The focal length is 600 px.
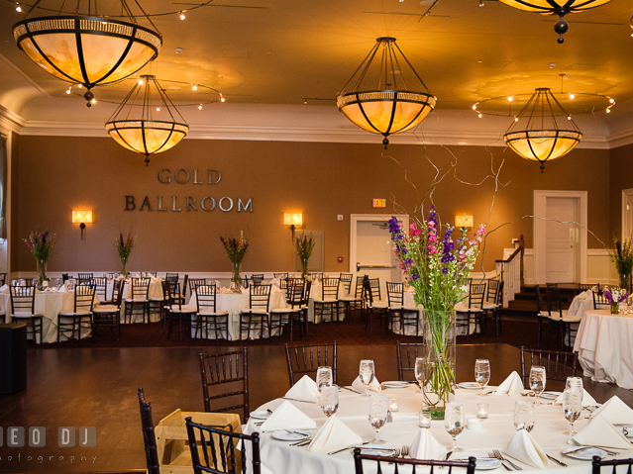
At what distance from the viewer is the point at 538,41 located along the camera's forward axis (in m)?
8.70

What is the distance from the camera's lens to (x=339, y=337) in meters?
10.4

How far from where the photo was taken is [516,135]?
34.7ft

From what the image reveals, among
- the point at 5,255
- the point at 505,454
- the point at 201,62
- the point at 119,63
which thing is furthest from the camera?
the point at 5,255

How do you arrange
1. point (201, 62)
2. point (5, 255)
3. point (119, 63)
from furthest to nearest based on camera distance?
1. point (5, 255)
2. point (201, 62)
3. point (119, 63)

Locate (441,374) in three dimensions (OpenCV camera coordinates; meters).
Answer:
(0.59, 0.65, 2.82)

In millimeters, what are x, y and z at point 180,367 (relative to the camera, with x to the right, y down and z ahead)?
(-1701, 1641, 7592)

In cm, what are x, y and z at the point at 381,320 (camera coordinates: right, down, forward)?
(131, 167, 1202)

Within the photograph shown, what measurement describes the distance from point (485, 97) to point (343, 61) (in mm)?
3813

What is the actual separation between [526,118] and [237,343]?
857 centimetres

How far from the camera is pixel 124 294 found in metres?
12.0

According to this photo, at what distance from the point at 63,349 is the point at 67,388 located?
2654 millimetres

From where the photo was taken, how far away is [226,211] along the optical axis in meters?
14.0

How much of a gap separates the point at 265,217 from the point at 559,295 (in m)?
6.98

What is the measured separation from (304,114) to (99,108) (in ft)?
15.0

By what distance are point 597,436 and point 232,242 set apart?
895cm

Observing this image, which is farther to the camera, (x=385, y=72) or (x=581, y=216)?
(x=581, y=216)

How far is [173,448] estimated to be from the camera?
355cm

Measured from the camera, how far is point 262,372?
7345mm

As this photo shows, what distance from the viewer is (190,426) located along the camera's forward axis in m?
2.37

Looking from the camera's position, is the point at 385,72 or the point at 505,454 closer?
the point at 505,454

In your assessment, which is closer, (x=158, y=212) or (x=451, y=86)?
(x=451, y=86)

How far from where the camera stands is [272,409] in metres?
3.02
